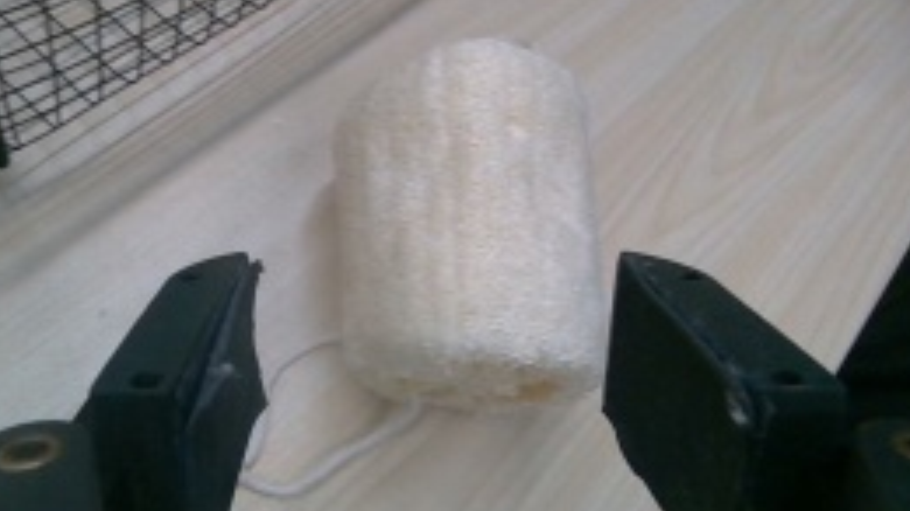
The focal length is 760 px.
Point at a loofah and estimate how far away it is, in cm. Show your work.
Pixel: (477, 243)
Endpoints: (338, 228), (593, 220)
Apparent size = √((593 − 338)² + (228 − 220)²) = 255 px
True size ≈ 6.0 cm
Distance = focal length × true size ÷ apparent size = 760 × 6.0 ÷ 255 = 17.9 cm
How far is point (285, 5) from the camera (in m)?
0.255
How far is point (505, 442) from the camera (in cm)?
20.7
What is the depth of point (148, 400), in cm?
7.1
